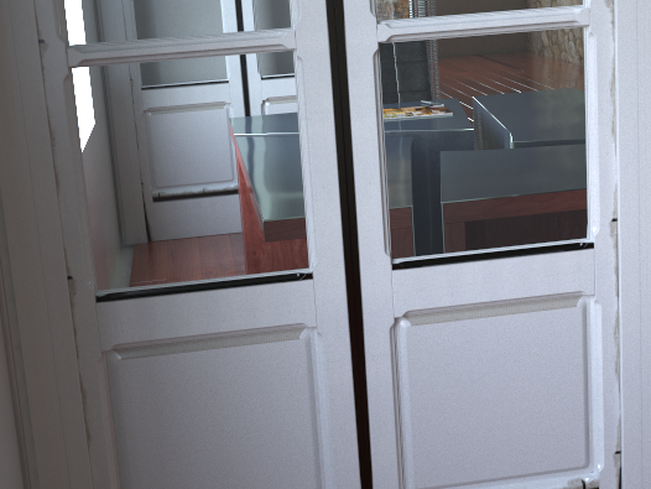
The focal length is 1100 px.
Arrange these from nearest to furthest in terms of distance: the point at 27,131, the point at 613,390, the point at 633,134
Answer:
the point at 27,131 < the point at 633,134 < the point at 613,390

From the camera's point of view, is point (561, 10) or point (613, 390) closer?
point (561, 10)

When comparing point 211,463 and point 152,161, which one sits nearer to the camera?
point 152,161

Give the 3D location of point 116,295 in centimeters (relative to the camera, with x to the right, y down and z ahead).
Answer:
(-38, 9, 202)

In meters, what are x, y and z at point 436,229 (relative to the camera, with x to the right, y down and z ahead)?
(0.21, -0.03, 2.09)

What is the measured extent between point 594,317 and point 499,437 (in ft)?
1.00

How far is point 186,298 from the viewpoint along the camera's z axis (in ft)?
6.68

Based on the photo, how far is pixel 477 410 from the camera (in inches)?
86.2

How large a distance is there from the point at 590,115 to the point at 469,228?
12.4 inches

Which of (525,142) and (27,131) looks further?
(525,142)

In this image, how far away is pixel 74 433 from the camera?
2063 millimetres

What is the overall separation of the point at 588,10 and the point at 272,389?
0.93m

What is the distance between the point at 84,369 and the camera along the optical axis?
2.04 meters

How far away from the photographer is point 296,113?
1989 millimetres

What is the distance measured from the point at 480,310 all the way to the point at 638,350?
0.33 meters

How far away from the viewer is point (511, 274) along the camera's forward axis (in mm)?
2112

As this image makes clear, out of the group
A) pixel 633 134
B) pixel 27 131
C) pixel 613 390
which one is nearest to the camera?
pixel 27 131

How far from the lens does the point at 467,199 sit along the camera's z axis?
2.08 metres

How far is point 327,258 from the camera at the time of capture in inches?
80.8

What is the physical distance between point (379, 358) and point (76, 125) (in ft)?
2.35

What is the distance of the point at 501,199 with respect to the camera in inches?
82.1

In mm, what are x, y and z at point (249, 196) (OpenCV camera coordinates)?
(-140, -89, 2016)

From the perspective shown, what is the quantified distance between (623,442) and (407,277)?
57 centimetres
